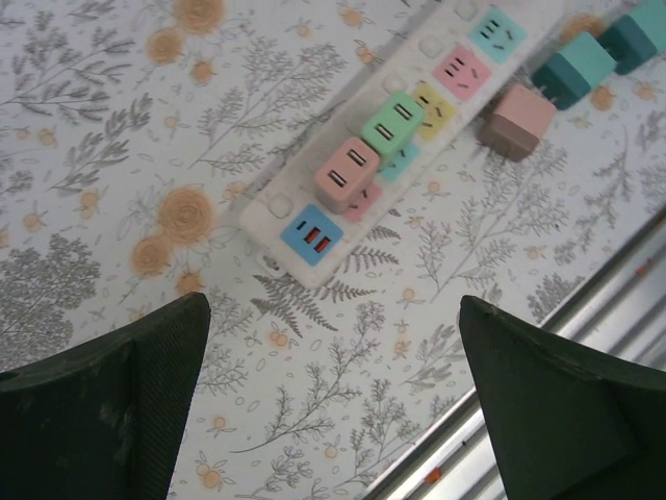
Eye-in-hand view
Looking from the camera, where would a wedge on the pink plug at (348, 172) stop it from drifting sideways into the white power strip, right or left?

Right

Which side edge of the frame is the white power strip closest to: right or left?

Right

